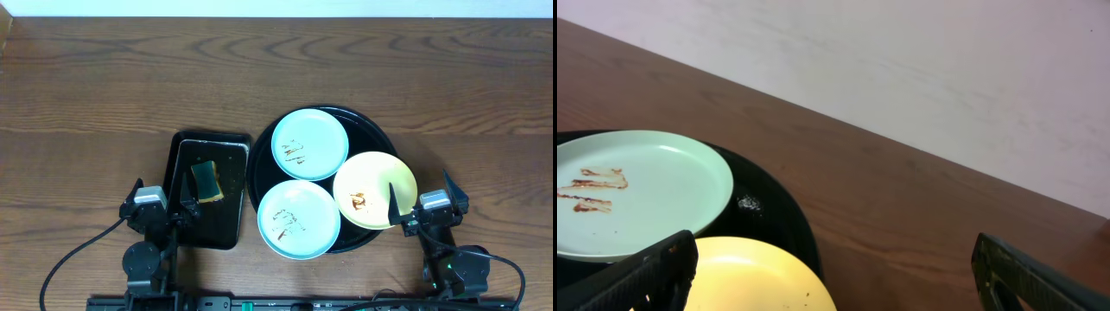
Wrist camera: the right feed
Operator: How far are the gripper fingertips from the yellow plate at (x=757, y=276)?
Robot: 17.8 centimeters.
